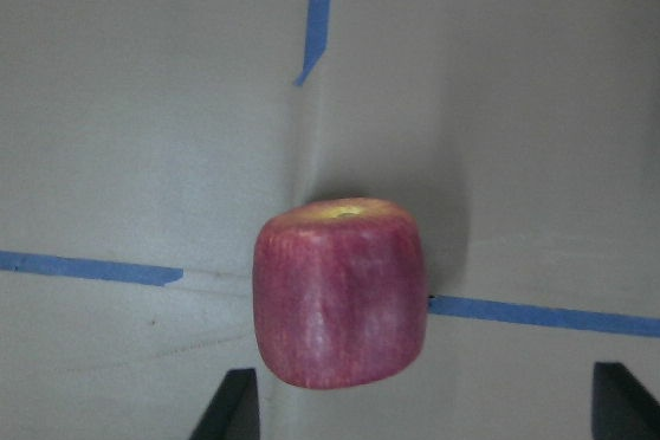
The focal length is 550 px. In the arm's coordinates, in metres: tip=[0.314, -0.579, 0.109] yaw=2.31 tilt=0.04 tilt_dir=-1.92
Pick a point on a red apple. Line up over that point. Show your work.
Red apple: at (340, 295)
Where the gripper would land: (414, 319)
Error right in the image ≈ -0.027 m
Error up in the image ≈ 0.013 m
Image right, in the arm's axes = (cos(yaw), sin(yaw)) = (cos(2.31), sin(2.31)) = (-0.674, 0.739)
Image up, in the arm's axes = (-sin(yaw), cos(yaw)) = (-0.739, -0.674)
Move = error right · image right + error up · image up = -0.027 · (-0.674, 0.739) + 0.013 · (-0.739, -0.674) = (0.009, -0.029) m
Goal = tip + move = (0.314, -0.579) + (0.009, -0.029) = (0.323, -0.608) m
Length of the move = √(0.009² + (-0.029)²) = 0.030 m
Lined up before moving (within 0.02 m)? 0.030 ≥ 0.02, so no
